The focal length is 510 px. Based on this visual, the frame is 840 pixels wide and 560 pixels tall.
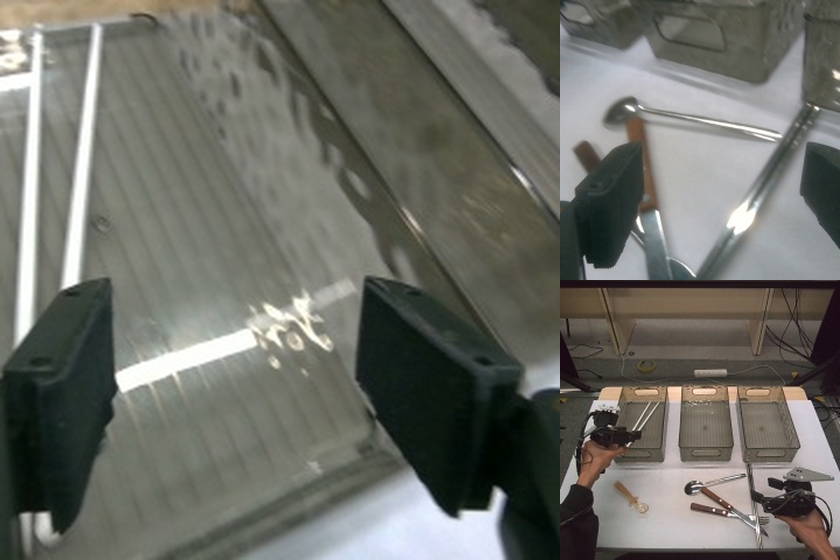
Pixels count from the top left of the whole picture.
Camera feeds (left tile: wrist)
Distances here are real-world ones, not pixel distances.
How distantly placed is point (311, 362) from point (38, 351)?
0.506 ft

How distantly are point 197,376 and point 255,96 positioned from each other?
4.69 inches

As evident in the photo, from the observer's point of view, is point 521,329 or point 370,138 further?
point 370,138

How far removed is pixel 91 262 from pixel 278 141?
92mm

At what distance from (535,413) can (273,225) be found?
6.71 inches

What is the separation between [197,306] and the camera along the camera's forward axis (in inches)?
8.25

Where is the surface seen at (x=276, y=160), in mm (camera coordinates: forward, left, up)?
(216, 2, 51)

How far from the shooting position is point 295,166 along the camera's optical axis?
20.7 cm

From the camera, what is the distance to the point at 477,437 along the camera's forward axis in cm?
7.6

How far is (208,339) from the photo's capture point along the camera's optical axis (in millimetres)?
205

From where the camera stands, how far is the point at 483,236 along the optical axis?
0.683ft

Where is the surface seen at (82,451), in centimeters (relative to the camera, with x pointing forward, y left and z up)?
(7.3, 3.0, -2.6)

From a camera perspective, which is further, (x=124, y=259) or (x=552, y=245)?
(x=124, y=259)

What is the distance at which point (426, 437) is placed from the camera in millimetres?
86

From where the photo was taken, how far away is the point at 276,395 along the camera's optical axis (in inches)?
8.03

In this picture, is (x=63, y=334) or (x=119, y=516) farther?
(x=119, y=516)

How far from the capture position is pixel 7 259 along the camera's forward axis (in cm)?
19.1

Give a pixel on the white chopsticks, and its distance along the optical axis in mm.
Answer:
(80,199), 212 mm
